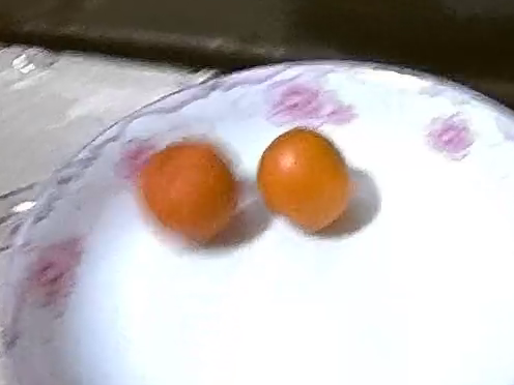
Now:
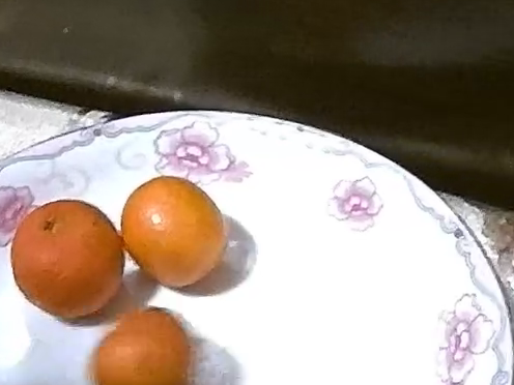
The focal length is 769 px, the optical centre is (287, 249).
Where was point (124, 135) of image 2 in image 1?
[237, 88]
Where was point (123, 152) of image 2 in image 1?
[239, 103]
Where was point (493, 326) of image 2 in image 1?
out of view
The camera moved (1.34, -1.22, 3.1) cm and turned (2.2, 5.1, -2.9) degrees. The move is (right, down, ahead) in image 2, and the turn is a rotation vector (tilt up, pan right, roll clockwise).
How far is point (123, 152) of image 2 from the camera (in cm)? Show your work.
Match in image 1: (239, 103)
Lens distortion: small
Corrected for the turn = (239, 103) rotated by (-2.2, -5.1, 2.9) degrees = (177, 128)
Parallax in x = 177 - 123 = 54 px
Pixels from centre = 177 - 287 = -110 px
Depth = (focal length * move right - pixels from centre * move ahead) / parallax = (769 * 1.34 - (-110) * 3.1) / 54 = (1030.46 - (-341)) / 54 = 1371.46 / 54 = 25.4 cm
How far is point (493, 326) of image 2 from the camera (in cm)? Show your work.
Match in image 1: out of view, so can't triangulate
Depth: about 19.2 cm
